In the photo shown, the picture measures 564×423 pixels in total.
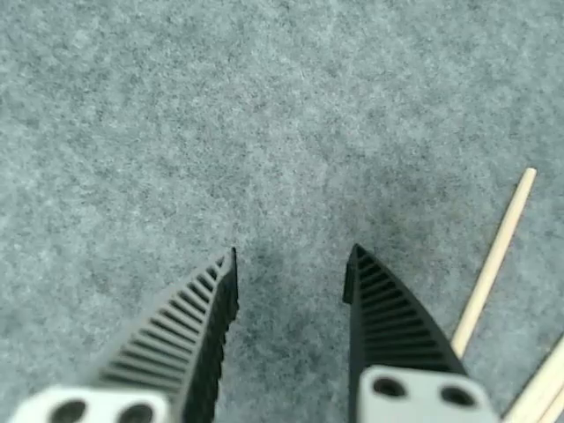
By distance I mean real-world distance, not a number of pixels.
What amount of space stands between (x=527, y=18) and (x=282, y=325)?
17.2cm

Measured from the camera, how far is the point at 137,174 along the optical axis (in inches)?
5.80

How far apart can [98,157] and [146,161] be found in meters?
0.02

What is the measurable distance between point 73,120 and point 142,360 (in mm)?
100

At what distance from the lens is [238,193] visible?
0.15m

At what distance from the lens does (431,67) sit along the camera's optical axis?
0.549 feet

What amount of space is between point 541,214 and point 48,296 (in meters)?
0.20

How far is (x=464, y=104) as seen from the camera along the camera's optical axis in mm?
168

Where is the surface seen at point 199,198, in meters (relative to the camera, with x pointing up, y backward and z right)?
(0.007, -0.150, -0.030)

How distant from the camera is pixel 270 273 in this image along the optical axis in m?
0.15

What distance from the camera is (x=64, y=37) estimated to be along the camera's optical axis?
14.8 centimetres

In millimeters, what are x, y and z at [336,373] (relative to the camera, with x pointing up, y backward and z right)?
(-59, -150, 21)

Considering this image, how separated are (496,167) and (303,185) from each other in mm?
83

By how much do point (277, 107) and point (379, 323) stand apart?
95 mm

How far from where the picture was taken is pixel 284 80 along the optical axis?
15.8 centimetres

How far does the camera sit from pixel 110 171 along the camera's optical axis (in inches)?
5.75

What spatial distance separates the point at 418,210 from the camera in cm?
16.1

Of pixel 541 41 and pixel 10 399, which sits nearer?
pixel 10 399

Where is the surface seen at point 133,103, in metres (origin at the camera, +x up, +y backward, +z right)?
(0.042, -0.149, -0.055)
